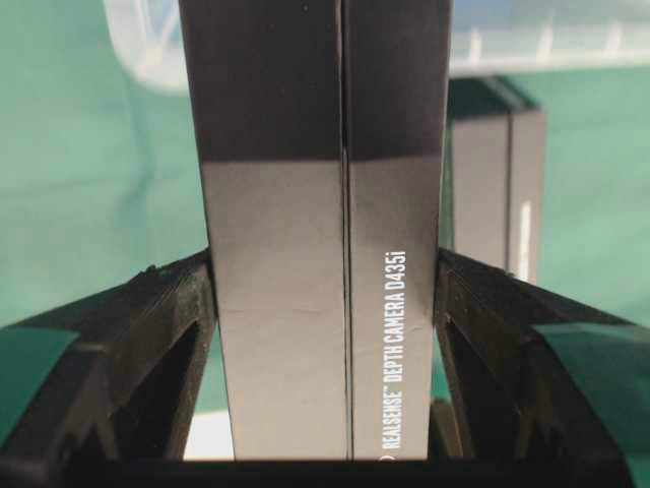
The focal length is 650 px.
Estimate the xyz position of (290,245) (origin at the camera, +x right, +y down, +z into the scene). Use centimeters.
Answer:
(-0.5, 0.1, 14.7)

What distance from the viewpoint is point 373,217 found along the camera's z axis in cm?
14.5

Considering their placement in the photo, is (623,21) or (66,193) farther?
(66,193)

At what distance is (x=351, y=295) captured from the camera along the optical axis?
153 mm

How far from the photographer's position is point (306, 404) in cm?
16.3

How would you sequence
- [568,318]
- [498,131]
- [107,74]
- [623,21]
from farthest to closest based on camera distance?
[107,74]
[498,131]
[623,21]
[568,318]

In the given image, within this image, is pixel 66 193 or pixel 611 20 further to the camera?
pixel 66 193

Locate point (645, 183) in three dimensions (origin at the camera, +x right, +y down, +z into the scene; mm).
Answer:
(255, -43, 494)

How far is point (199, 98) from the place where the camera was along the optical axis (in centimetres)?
13.3

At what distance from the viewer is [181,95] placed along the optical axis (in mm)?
420

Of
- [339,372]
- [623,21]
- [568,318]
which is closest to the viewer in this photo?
[568,318]

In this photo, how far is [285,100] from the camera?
134mm

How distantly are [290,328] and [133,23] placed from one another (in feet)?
0.497

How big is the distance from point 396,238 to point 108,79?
0.318 meters

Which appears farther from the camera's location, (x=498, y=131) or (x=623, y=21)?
(x=498, y=131)

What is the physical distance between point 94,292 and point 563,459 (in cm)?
44.7

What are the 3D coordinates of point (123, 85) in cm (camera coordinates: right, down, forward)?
(-12.2, -9.8, 41.3)

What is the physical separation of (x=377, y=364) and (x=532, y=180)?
0.848ft

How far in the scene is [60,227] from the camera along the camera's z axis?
0.458m

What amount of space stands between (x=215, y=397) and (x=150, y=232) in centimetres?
16.6

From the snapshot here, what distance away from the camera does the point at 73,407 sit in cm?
9.0

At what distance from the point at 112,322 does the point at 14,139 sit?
1.190 feet

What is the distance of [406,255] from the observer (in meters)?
0.149
